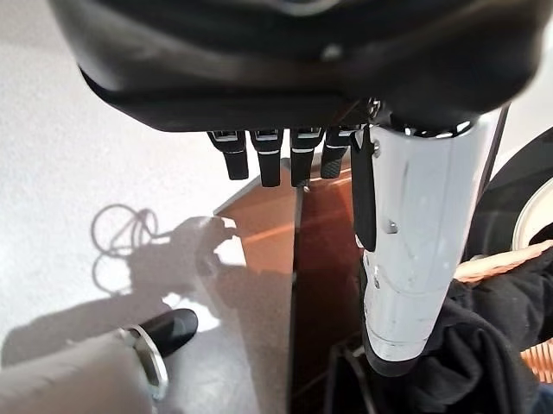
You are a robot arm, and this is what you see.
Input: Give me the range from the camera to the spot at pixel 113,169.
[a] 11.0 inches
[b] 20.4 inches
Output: b
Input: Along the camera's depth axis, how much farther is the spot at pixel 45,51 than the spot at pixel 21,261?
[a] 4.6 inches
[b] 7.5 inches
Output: a
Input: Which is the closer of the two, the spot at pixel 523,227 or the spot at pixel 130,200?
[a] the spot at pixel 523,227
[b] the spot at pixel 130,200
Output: a
